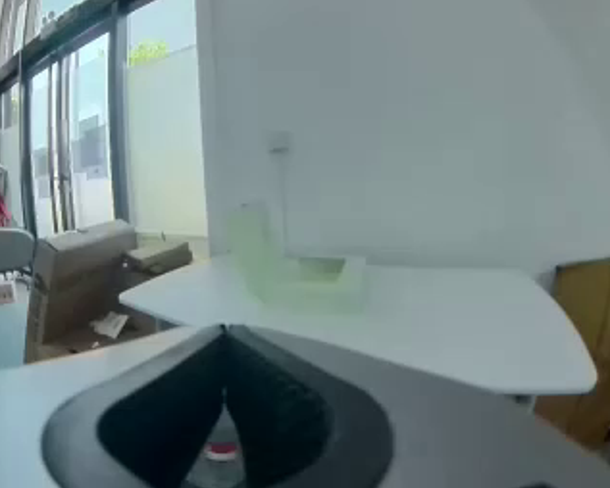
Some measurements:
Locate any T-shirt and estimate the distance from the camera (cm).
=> The camera can't see the T-shirt from here.
Where in the image do you see a small box, and how far from the camera (in cm)?
=> (291,260), 106.8 centimetres
